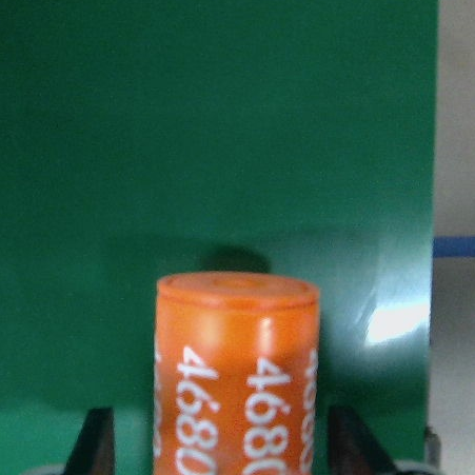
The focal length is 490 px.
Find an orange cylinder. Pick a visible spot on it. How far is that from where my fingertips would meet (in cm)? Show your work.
Where the fingertips would meet: at (224, 424), depth ≈ 16.0 cm
Orange cylinder: at (237, 386), depth ≈ 12.5 cm
Ahead = object depth - fingertip depth = 12.5 - 16.0 = -3.5 cm
Right of the fingertips ≈ 0.1 cm
Down from the fingertips ≈ -2.3 cm
Total distance = √(ahead² + right² + down²) = √((-3.5)² + 0.1² + (-2.3)²) = 4.2 cm
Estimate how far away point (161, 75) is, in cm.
14.8
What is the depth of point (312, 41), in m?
0.149
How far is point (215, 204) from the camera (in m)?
0.153
